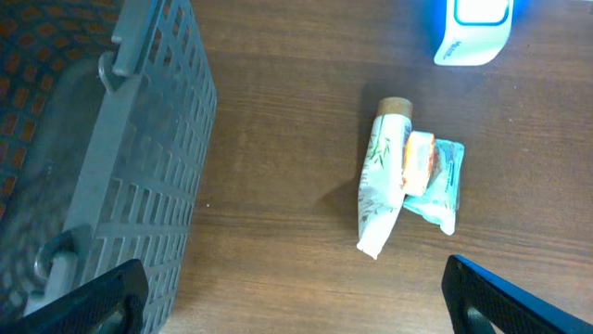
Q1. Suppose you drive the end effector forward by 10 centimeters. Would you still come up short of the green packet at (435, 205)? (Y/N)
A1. Y

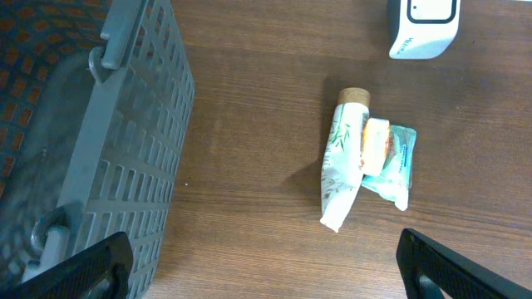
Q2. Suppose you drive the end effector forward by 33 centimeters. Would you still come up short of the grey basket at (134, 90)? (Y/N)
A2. N

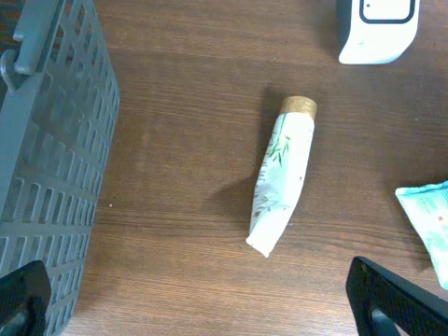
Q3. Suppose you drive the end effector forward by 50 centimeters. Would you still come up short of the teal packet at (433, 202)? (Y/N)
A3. N

